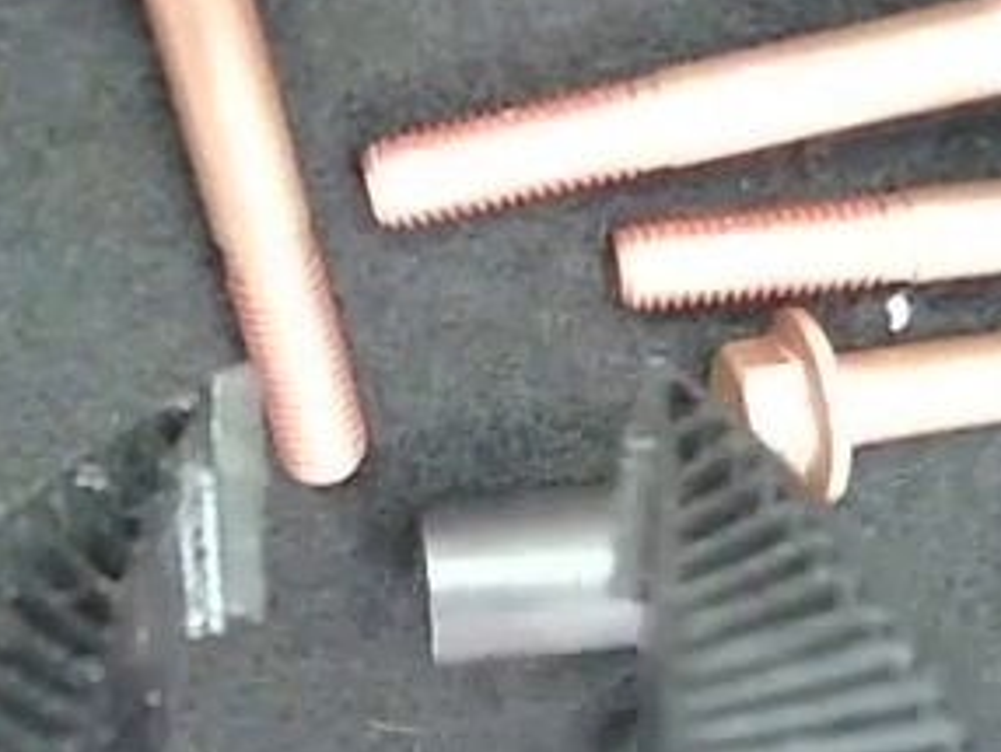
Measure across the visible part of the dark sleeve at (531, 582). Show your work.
Real span ≈ 1.6 cm
Endpoints: (521, 488), (539, 655)
Span in pixels = √((539 - 521)² + (655 - 488)²) = 168 px
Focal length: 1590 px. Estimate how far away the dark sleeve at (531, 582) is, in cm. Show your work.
Distance from the camera = focal length × real span / span in pixels = 1590 × 1.6 / 168 = 15.1 cm
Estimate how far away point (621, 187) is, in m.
0.149
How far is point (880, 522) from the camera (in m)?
0.162
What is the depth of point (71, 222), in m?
0.146
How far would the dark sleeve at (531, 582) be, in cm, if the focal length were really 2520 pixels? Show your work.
Distance from the camera = focal length × real span / span in pixels = 2520 × 1.6 / 168 = 24.0 cm
